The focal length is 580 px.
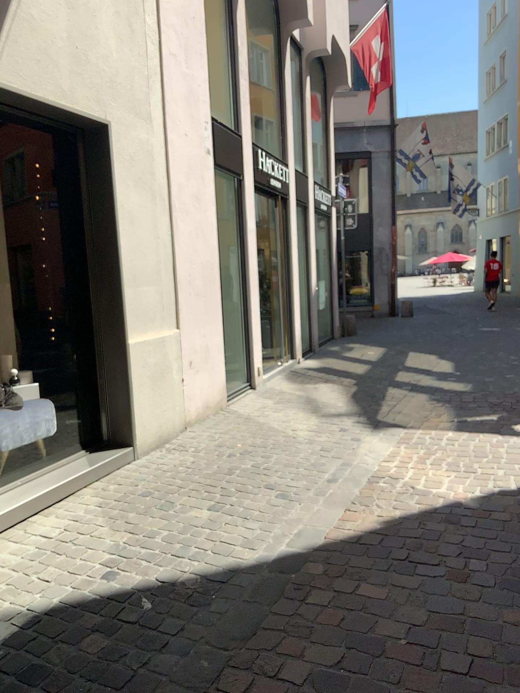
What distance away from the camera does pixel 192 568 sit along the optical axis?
2.68 metres

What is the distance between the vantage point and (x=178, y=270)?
4793mm

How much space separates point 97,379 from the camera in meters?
4.11

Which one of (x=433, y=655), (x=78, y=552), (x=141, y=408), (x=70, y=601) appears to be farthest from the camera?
(x=141, y=408)

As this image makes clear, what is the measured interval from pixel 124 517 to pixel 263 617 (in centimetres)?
120

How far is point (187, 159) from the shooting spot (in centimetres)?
498

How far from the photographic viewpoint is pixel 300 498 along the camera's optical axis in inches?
133

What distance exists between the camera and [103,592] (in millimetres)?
2496

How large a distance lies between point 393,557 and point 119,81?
139 inches

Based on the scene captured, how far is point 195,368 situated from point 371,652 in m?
3.17

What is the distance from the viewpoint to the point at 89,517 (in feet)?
10.6

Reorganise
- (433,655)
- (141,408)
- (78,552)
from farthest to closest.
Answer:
(141,408)
(78,552)
(433,655)

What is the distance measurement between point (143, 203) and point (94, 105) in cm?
82

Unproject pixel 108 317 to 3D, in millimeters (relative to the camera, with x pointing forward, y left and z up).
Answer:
(4027, 1055, 192)

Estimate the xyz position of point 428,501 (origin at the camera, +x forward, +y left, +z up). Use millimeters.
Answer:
(3301, -944, -885)

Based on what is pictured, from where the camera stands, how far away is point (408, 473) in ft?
12.0

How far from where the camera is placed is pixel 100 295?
4.00 m

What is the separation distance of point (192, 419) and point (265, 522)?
1.93m

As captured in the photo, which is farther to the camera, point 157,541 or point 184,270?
point 184,270

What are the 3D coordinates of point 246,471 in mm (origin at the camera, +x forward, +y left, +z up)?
(3807, 95, -827)

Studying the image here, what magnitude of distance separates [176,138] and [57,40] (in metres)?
1.45

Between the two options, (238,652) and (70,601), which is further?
(70,601)

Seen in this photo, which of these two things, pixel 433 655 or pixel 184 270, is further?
pixel 184 270
